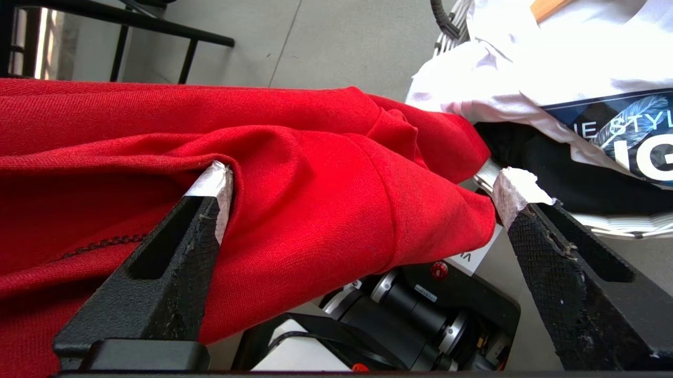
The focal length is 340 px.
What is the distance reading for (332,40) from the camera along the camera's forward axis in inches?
36.22

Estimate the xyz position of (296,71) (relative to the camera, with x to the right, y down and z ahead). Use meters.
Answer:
(-0.122, -0.343, 0.990)

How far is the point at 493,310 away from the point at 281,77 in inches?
32.53

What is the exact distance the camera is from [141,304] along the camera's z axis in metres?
0.066

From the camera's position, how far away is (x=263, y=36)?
1039 millimetres

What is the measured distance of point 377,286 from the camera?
685mm

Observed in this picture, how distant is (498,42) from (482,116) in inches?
3.55

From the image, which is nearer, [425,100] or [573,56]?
[573,56]

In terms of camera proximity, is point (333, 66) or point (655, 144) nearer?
point (655, 144)

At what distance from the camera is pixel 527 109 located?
15.97 inches

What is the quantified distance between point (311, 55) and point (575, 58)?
715 millimetres

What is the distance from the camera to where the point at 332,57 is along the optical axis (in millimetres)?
927

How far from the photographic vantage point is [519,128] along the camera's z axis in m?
0.441

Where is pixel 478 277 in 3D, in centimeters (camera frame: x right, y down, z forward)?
(22.5, 14.2, 54.6)

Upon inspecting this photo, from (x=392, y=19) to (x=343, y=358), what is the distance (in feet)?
2.528

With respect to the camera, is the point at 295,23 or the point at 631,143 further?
the point at 295,23

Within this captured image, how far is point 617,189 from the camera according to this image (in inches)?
15.06

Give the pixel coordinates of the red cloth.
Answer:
(294, 210)
